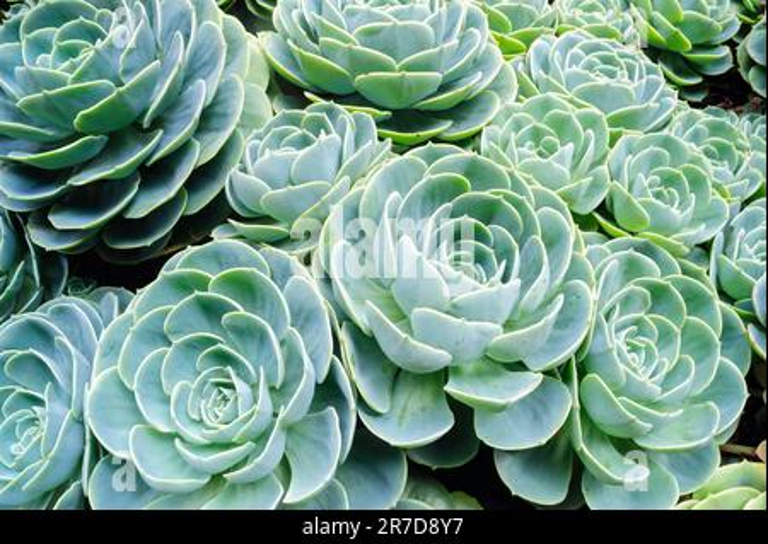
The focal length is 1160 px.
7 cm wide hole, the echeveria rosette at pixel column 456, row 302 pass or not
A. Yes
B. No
B. No
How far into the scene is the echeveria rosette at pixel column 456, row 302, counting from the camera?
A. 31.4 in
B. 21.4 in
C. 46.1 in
B. 21.4 in
